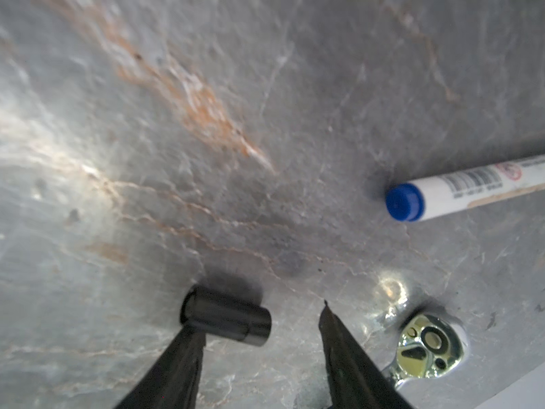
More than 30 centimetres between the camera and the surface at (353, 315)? no
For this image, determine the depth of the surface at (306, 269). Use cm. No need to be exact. ~10 centimetres
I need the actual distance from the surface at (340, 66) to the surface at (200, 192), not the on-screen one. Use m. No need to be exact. ~0.05 metres
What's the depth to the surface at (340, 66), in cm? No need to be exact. ~6 centimetres
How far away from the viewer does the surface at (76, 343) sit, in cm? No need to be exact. ~8 centimetres
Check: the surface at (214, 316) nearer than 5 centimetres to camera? no
